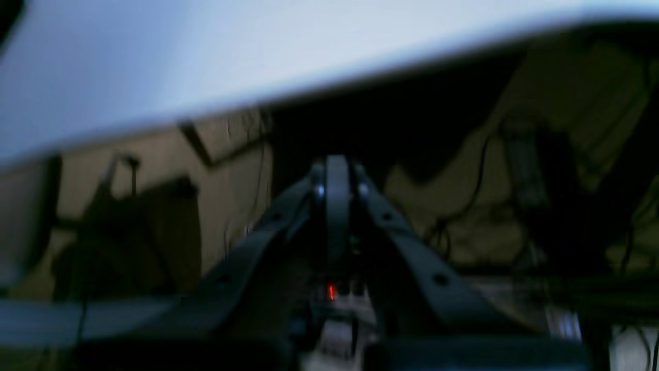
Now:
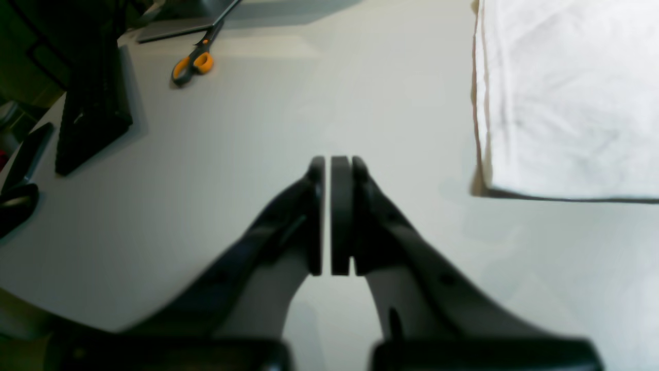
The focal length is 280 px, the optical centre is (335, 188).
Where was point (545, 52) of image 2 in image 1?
out of view
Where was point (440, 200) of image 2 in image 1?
out of view
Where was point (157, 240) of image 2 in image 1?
[30, 75]
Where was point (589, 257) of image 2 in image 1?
out of view
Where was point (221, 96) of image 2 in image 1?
out of view
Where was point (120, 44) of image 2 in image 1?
out of view
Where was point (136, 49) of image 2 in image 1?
out of view
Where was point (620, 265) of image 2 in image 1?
out of view
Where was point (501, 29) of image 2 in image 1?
out of view
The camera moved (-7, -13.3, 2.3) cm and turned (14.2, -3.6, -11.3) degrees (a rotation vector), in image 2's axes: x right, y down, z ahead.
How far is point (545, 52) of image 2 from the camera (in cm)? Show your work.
In image 1: out of view, so can't triangulate
Depth by eye ≈ 25.8 cm
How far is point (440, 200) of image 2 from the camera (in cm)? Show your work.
In image 1: out of view, so can't triangulate
Depth by eye ≈ 21.3 cm
